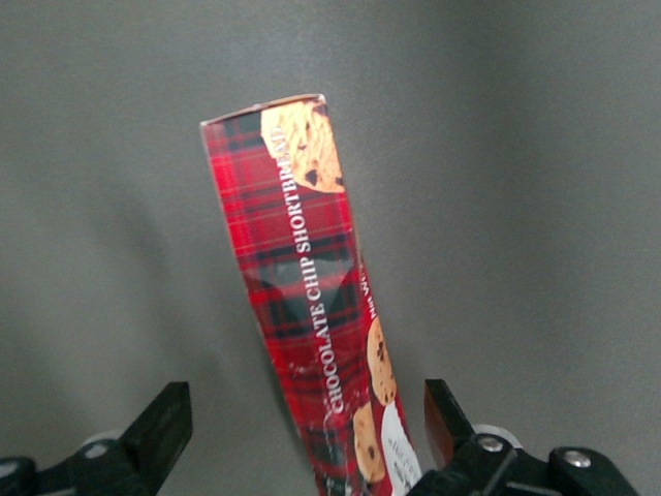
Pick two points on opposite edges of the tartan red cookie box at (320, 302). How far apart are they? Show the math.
Physical size ≈ 4.8 cm
Opposite edges: (256, 319), (371, 289)
Apparent size = √((371 − 256)² + (319 − 289)²) = 119 px
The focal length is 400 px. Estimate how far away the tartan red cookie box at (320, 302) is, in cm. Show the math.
Distance from the camera = focal length × physical size / apparent size = 400 × 4.8 / 119 = 16.1 cm
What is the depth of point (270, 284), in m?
0.15
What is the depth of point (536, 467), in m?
0.10
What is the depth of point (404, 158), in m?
0.21
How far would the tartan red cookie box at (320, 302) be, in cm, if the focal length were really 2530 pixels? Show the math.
Distance from the camera = focal length × physical size / apparent size = 2530 × 4.8 / 119 = 102.1 cm
